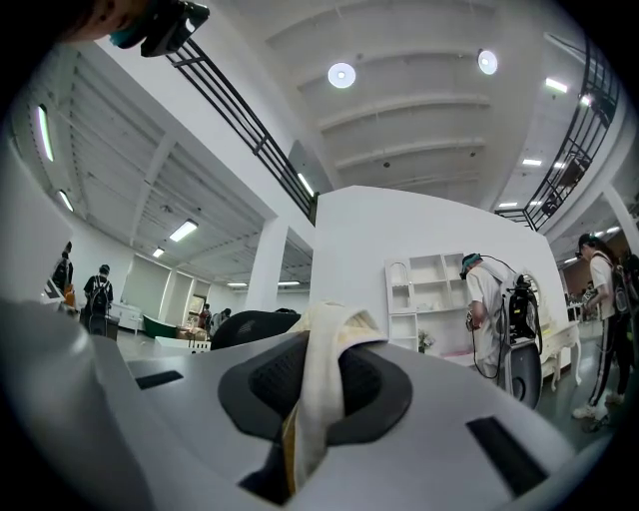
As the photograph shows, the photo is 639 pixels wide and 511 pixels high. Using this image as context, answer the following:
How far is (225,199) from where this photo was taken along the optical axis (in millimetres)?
1844

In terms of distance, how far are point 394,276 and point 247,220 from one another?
2.333m

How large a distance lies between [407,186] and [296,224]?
4910 mm

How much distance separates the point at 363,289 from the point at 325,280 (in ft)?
1.922

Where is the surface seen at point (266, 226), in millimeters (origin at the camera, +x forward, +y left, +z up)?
(1830, 691, 392)

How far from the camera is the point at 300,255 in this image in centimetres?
326.4

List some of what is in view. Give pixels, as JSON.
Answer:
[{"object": "person", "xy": [488, 300]}, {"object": "cream garment", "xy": [321, 390]}]

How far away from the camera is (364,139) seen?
3.758 metres

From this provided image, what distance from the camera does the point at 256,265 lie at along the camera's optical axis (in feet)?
5.284

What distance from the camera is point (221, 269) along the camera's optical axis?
4.584m

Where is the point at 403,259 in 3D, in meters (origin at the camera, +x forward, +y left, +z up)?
(1.661, -0.993, -0.037)

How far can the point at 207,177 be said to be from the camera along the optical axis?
1.474m

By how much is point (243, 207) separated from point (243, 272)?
3227 millimetres

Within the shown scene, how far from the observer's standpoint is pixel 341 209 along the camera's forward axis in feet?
8.891

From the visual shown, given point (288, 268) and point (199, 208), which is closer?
point (199, 208)

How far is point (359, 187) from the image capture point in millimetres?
2770

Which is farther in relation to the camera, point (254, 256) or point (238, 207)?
point (254, 256)
